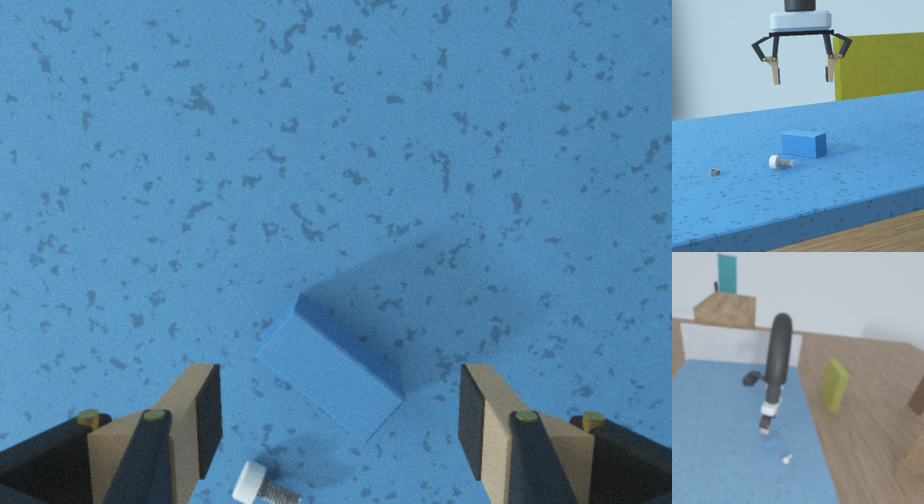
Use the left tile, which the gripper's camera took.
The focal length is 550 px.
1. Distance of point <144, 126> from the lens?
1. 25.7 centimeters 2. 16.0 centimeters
1
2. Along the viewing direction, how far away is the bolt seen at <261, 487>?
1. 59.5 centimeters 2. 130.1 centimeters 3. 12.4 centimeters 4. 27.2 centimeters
4
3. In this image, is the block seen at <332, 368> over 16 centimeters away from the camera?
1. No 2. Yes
2
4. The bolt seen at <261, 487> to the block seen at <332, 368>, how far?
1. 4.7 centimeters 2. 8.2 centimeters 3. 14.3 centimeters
2
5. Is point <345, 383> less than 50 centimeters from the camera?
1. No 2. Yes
2
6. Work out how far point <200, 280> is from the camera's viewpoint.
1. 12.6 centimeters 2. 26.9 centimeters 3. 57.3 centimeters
2
